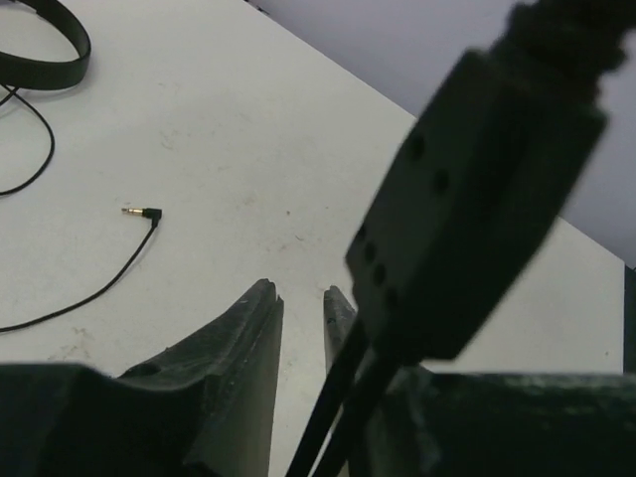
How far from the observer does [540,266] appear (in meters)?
0.471

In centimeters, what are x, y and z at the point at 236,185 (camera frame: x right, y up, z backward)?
(-7.3, 4.7, -38.2)

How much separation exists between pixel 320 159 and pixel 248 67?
168 mm

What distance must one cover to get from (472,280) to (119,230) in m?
0.302

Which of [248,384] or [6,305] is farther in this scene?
[6,305]

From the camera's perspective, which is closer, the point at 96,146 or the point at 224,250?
the point at 224,250

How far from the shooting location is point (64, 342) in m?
0.245

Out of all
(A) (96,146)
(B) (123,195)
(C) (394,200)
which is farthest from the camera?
(A) (96,146)

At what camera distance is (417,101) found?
65.0 centimetres

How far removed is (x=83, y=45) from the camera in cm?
40.8

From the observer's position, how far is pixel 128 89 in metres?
0.414

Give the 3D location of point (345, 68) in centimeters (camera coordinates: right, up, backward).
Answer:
(4.3, 27.0, -68.5)

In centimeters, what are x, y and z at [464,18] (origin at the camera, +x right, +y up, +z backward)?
(19.3, 29.0, -56.8)

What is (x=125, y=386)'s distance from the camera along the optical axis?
33mm

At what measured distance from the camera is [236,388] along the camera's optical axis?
0.205 feet

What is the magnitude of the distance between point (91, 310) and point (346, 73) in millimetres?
483

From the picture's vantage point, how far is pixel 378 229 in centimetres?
6.3

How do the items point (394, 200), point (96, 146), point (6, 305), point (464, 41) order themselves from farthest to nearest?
point (464, 41) → point (96, 146) → point (6, 305) → point (394, 200)

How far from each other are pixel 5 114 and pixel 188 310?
0.737 ft

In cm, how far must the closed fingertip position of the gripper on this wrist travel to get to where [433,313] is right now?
9.6

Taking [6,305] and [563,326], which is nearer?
[6,305]

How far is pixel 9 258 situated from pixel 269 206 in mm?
195

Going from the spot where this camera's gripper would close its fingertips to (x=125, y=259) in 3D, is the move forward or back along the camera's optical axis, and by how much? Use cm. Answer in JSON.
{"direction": "forward", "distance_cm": 14.5}

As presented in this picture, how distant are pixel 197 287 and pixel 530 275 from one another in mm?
346

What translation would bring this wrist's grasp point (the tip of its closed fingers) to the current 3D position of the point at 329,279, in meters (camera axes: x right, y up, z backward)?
(0.016, -0.015, -0.201)

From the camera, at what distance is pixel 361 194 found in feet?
1.447

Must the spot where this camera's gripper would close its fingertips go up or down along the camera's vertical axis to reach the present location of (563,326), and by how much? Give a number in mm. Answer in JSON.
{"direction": "down", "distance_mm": 68}
